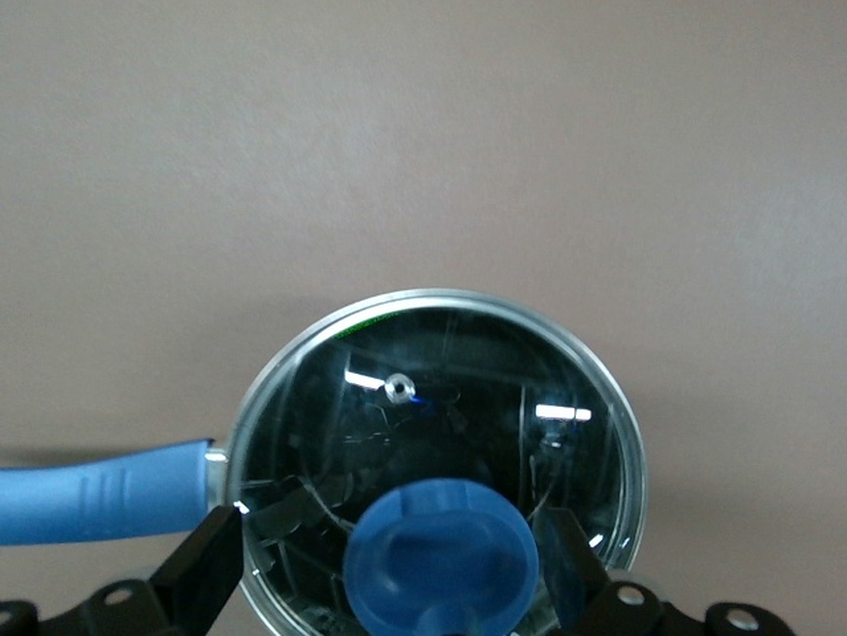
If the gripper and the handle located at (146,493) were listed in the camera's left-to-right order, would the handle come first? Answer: Yes.
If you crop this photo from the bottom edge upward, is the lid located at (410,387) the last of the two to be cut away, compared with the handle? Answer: Yes.
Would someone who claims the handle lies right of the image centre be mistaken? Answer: Yes.
